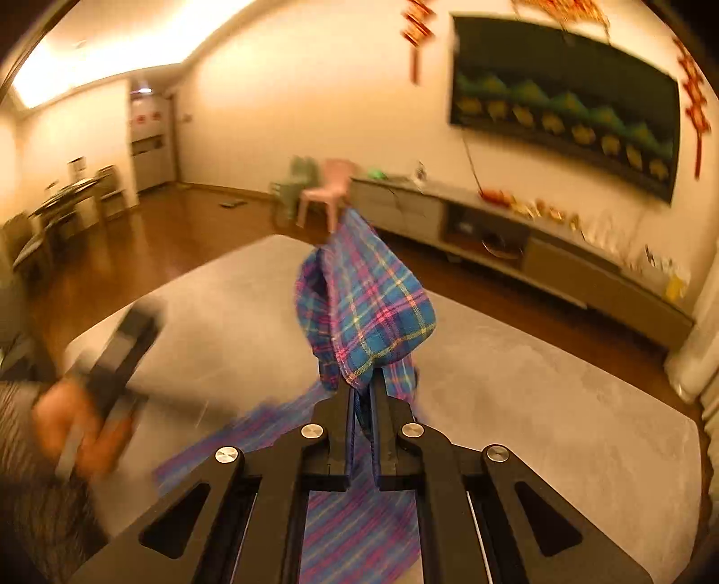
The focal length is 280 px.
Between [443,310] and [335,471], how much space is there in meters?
0.47

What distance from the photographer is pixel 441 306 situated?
1.676 ft

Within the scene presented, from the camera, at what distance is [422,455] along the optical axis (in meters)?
0.07

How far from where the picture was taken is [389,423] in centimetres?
8.3

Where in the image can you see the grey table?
(539, 395)

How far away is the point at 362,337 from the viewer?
0.11m

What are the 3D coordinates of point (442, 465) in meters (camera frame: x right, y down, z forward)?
(0.022, 0.043, 0.060)

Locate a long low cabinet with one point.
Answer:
(517, 243)

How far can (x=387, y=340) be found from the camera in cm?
10.9

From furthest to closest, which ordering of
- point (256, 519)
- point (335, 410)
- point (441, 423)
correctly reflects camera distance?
point (441, 423) > point (335, 410) > point (256, 519)

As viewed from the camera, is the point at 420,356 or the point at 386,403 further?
the point at 420,356

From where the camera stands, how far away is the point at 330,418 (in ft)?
0.28

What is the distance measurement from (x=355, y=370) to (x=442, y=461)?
5.3 centimetres

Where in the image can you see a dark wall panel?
(566, 103)

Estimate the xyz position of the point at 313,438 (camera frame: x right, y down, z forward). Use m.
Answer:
(-0.013, 0.039, 0.071)

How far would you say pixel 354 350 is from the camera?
111mm

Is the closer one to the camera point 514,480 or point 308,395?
point 514,480

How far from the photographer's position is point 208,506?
43 millimetres

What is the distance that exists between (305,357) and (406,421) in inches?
12.85

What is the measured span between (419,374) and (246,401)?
239 mm

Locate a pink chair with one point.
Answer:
[326, 193]
